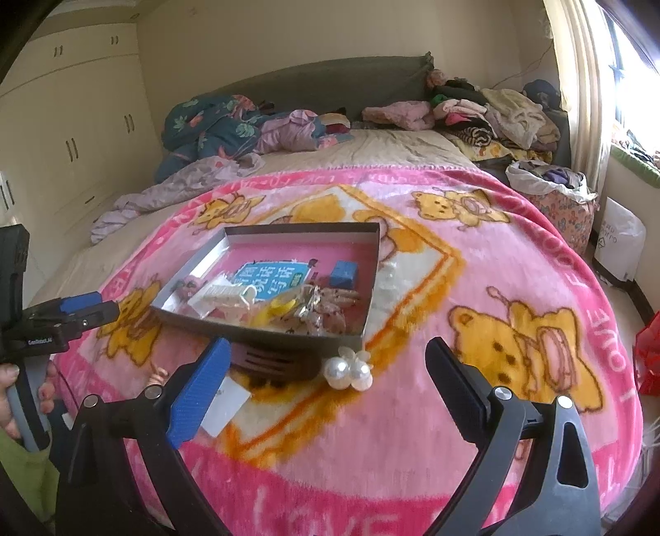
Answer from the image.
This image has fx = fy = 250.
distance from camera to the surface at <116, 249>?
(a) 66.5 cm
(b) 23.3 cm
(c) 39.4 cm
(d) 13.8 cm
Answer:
a
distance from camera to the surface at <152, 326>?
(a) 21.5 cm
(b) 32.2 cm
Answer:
b
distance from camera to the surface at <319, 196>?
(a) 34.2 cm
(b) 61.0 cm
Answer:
b
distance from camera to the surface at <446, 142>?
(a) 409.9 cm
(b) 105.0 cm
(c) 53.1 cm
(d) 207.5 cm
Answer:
b
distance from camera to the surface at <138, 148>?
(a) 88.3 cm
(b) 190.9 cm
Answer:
b
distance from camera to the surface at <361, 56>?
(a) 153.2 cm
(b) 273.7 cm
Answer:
a
